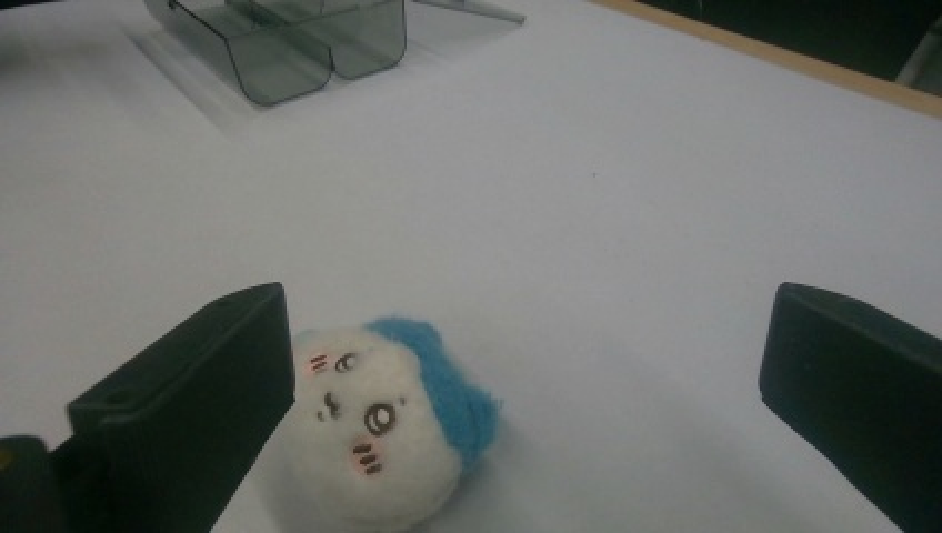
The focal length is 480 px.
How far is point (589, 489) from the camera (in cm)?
14.4
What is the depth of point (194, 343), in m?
0.069
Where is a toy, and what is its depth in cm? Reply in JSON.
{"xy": [389, 425], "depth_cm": 12.3}
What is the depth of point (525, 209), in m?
0.237
